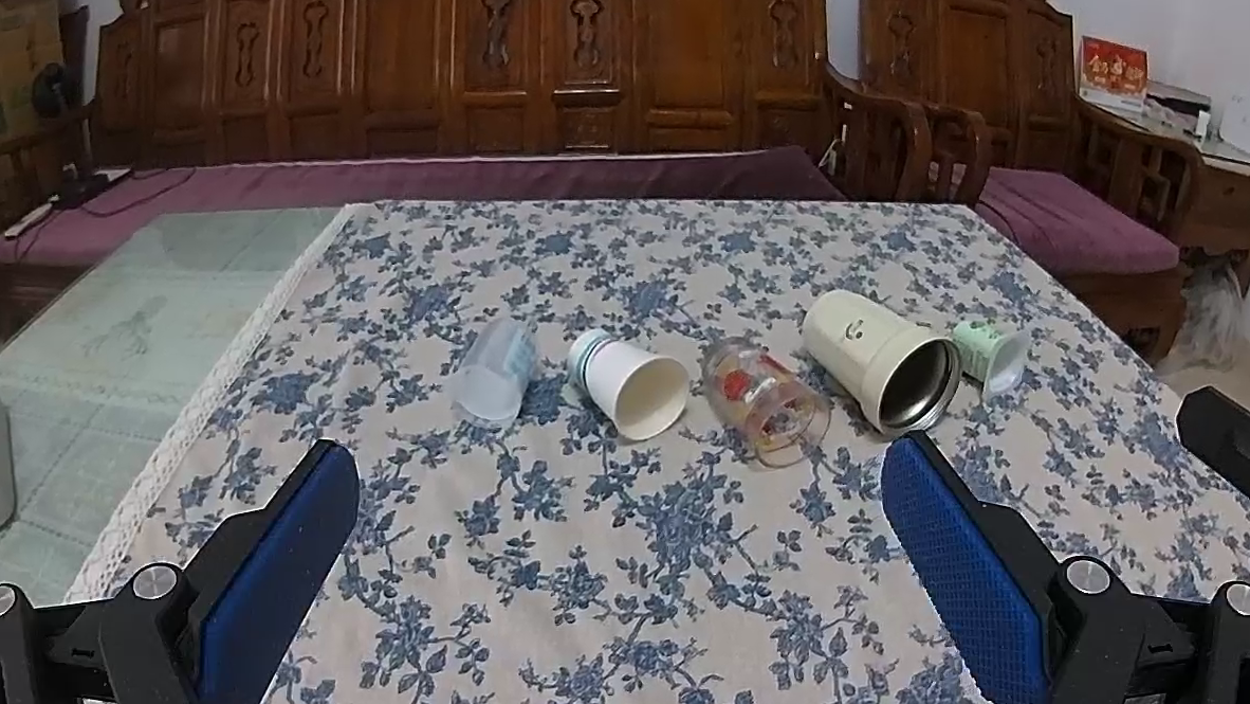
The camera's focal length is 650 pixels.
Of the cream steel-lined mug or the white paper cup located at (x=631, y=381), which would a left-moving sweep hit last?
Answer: the white paper cup
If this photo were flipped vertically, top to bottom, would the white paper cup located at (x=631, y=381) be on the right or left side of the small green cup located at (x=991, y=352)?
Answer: left
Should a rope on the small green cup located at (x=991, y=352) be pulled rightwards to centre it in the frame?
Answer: no
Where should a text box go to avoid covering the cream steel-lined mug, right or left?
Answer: left
